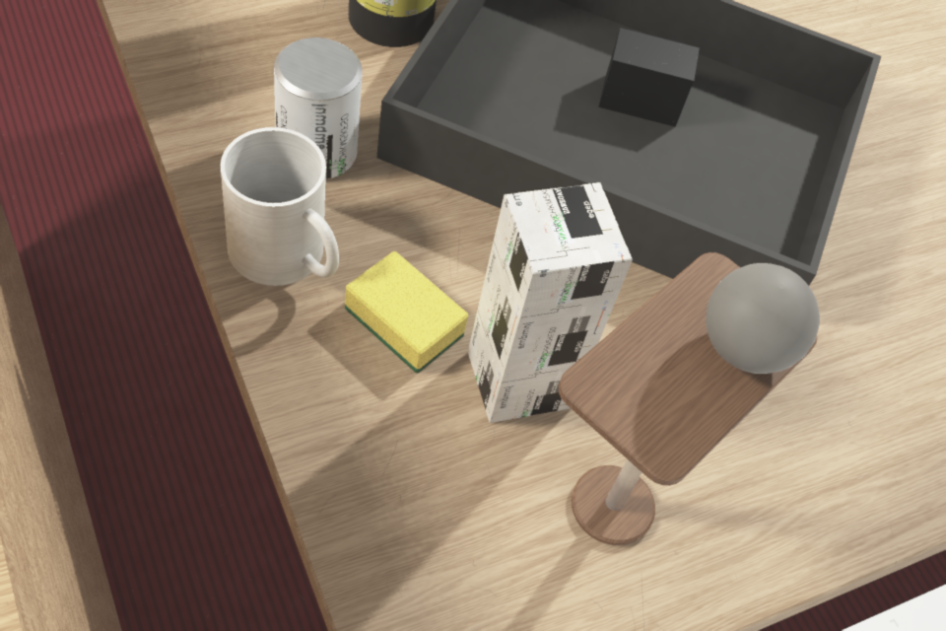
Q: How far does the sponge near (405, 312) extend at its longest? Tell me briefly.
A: Roughly 93 mm at its longest.
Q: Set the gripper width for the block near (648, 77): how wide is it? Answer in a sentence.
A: I'd put it at 80 mm.
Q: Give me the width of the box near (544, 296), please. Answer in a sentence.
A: That'd be about 99 mm.
